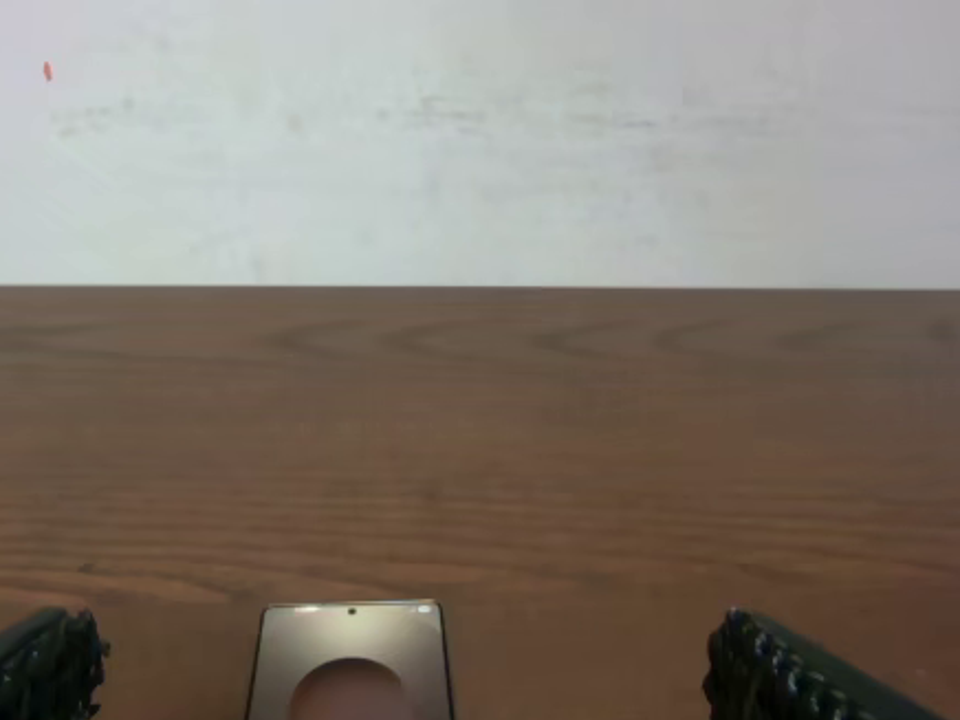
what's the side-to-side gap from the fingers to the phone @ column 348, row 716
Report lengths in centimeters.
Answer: Should be 2.1 centimeters left.
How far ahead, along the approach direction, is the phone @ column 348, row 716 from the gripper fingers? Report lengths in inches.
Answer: 4.6 inches.
